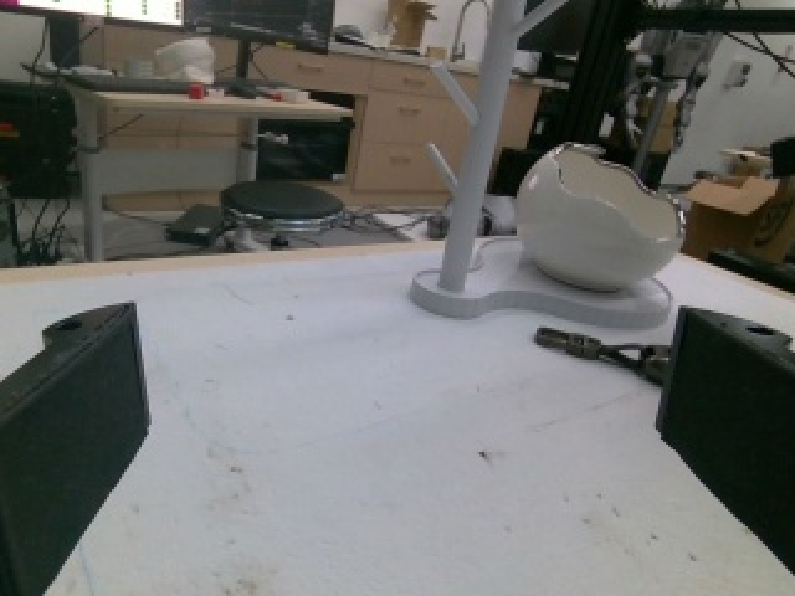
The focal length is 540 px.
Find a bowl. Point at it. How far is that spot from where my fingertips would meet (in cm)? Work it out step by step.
Where the fingertips would meet: pixel (394, 333), depth ≈ 11.4 cm
Bowl: pixel (597, 227), depth ≈ 40.1 cm
Ahead = object depth - fingertip depth = 40.1 - 11.4 = 28.7 cm
Right of the fingertips ≈ 17.6 cm
Down from the fingertips ≈ -6.0 cm
Total distance = sqrt(ahead^2 + right^2 + down^2) = sqrt(28.7^2 + 17.6^2 + (-6.0)^2) = 34.2 cm
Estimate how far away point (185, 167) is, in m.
1.916
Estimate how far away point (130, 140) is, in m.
2.213
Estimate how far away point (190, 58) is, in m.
1.672
